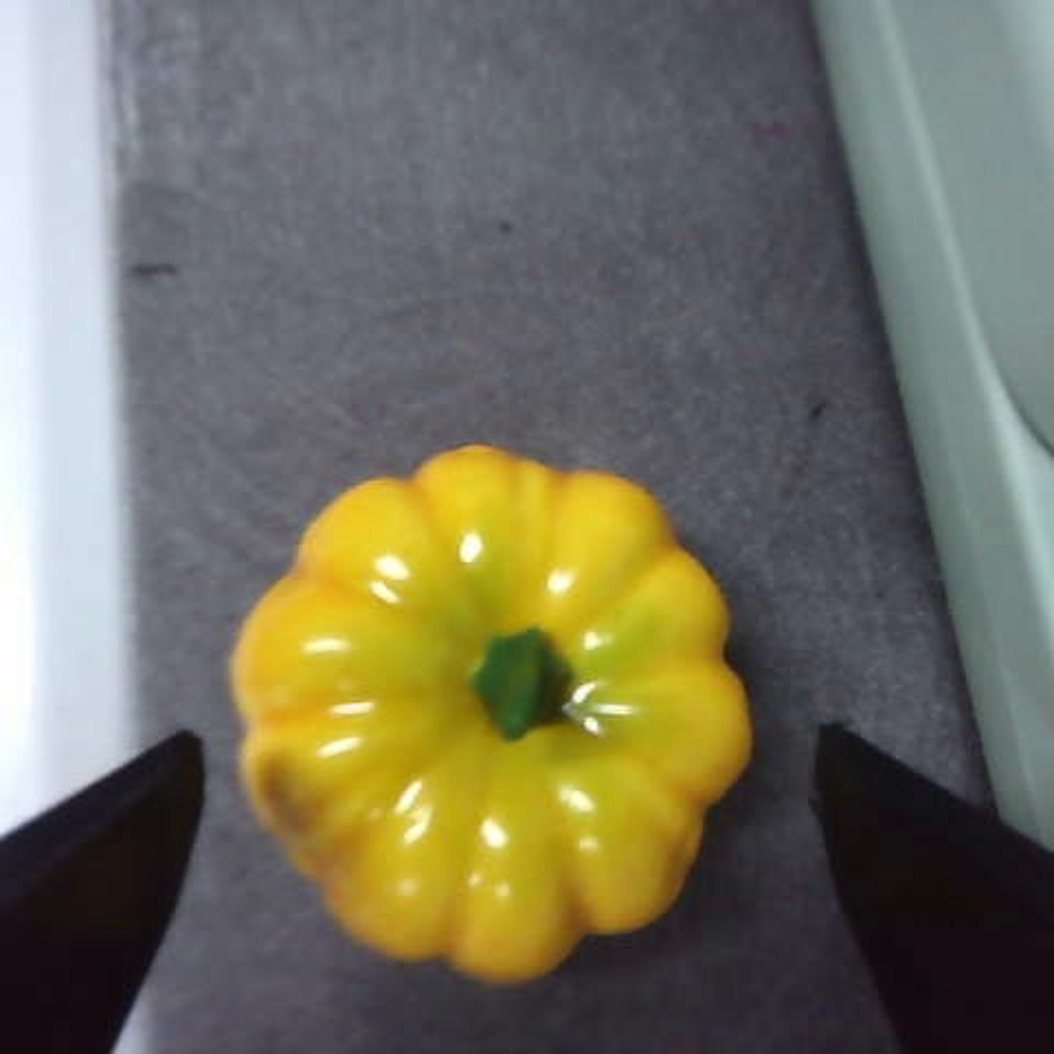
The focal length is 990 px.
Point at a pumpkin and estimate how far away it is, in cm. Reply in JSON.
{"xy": [492, 708], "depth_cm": 13.9}
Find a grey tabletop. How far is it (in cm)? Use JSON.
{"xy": [514, 264], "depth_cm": 21.2}
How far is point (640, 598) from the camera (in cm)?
14.7
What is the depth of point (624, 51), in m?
0.23
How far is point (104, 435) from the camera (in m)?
0.20
